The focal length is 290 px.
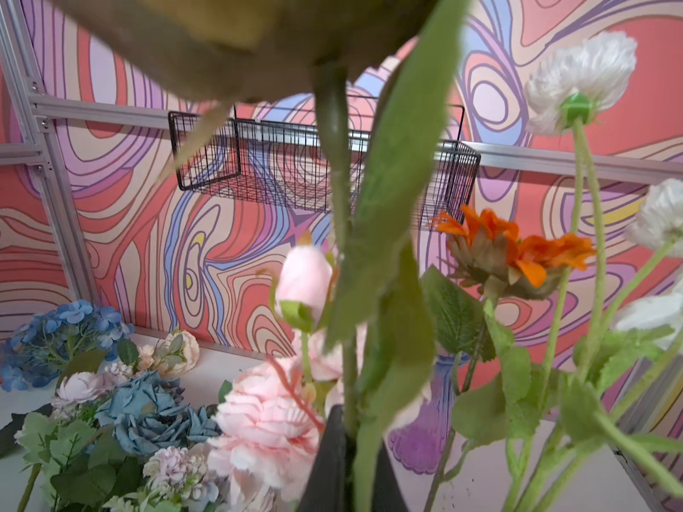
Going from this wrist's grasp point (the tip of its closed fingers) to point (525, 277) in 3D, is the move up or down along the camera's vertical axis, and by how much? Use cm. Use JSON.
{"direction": "up", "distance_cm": 4.0}

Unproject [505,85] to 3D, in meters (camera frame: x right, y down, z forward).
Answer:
(0.251, -0.244, 0.426)

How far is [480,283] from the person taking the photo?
7.13 inches

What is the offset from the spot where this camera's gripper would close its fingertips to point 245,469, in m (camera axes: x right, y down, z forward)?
(-0.050, 0.050, 0.051)

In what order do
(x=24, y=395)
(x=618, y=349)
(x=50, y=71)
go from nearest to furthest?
(x=618, y=349)
(x=24, y=395)
(x=50, y=71)

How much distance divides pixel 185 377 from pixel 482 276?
24.40 inches

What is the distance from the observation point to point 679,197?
16.6 centimetres

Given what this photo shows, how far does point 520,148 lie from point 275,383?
1.492ft

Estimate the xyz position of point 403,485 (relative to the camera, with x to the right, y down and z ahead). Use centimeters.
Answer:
(1.3, 4.6, 6.1)

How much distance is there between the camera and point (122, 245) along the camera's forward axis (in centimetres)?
67.9

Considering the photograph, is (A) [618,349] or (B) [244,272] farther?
(B) [244,272]

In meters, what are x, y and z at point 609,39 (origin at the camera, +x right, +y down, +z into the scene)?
(0.166, -0.125, 0.170)

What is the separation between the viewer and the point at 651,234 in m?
0.180

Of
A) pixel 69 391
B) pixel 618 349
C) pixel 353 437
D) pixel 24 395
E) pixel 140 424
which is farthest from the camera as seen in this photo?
pixel 24 395

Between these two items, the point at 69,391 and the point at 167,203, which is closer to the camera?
the point at 69,391

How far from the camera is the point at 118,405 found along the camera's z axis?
0.382 metres

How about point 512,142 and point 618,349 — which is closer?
point 618,349

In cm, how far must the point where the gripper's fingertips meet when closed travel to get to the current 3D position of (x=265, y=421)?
7.4

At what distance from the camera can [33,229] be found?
0.620 m

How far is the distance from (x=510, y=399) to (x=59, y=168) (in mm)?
869

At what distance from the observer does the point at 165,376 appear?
1.912 ft

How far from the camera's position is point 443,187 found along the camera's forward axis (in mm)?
471

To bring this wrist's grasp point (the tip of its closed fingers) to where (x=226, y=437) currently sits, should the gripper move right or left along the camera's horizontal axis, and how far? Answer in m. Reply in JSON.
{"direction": "left", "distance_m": 0.064}

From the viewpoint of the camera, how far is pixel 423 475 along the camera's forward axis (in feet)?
1.447

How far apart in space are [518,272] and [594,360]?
6.1 cm

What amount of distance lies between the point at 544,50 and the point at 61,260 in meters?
1.010

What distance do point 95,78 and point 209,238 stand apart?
13.40 inches
